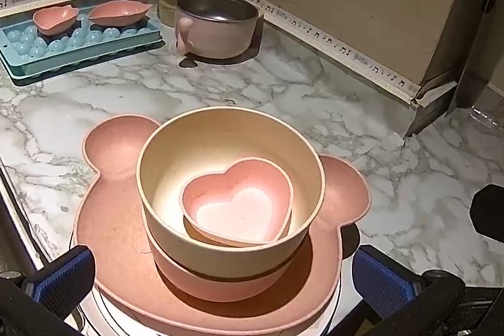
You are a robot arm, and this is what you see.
**Question:** Laying a cloth over one half of the frame, right or left, which half leaves the part of the pink bear-eared plate located at (108, 222) covered?
**Answer:** Left

**Question:** To retreat from the blue ice tray located at (114, 41), should a gripper at the image's centre head right or left in the picture?
**Answer:** Right

